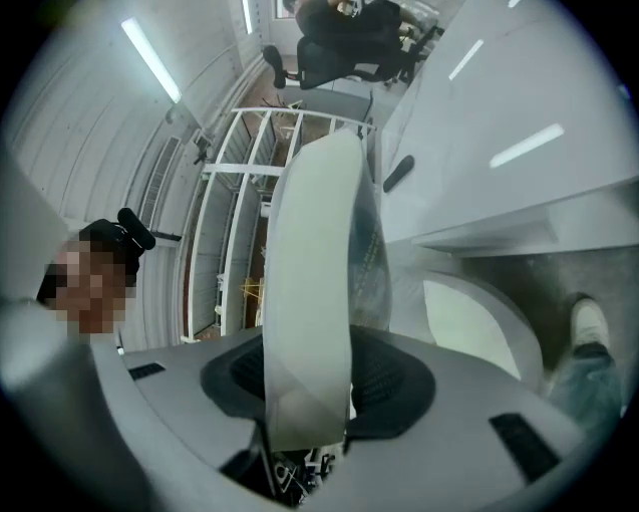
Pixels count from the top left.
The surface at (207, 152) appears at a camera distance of 4.9 feet.
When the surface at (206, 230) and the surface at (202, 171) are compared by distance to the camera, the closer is the surface at (206, 230).
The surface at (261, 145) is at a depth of 5.1 feet.
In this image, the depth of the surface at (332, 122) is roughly 5.0 feet.
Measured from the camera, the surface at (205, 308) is 5.3 feet away.
